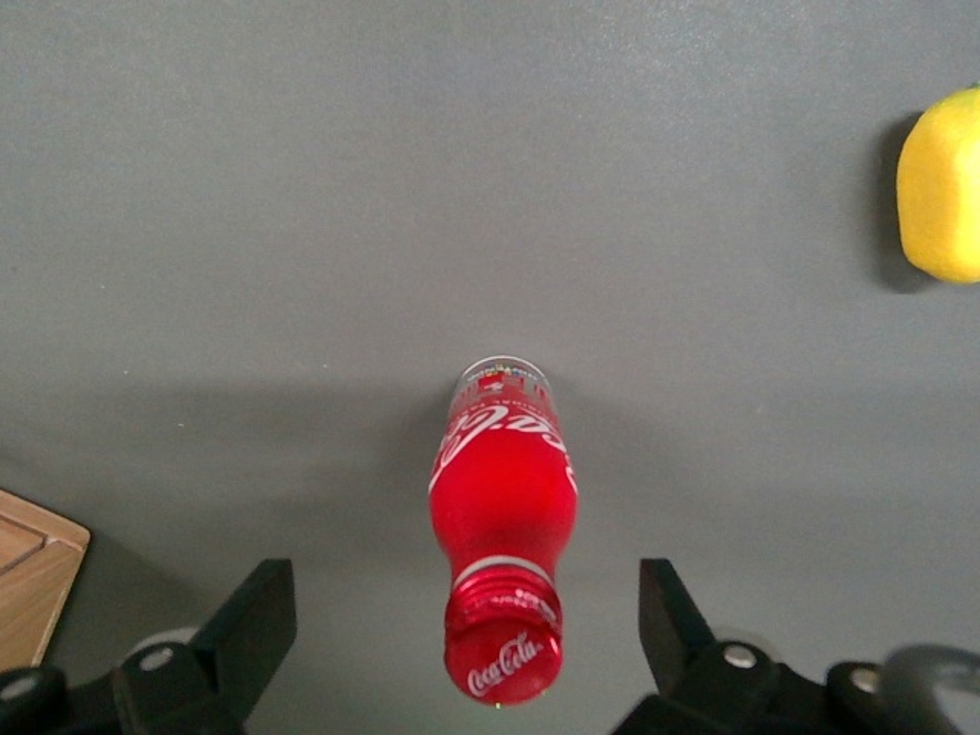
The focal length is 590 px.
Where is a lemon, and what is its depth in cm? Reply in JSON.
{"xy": [944, 184], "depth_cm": 25.0}
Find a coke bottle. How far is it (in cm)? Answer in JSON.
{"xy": [503, 496], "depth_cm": 18.3}
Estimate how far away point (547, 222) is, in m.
0.29
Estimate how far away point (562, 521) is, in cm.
19.1
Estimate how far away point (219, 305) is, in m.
0.30
